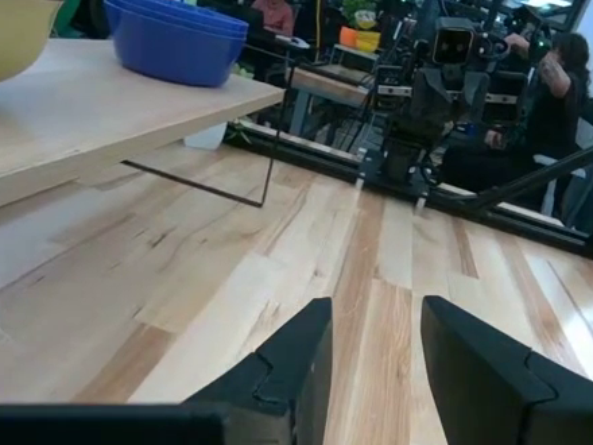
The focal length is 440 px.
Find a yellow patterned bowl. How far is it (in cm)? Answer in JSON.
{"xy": [12, 23], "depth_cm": 18.4}
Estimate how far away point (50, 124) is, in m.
0.214
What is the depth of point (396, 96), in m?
0.561
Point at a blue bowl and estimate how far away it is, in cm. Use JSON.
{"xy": [181, 55], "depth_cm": 35.6}
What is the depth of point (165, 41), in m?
0.345
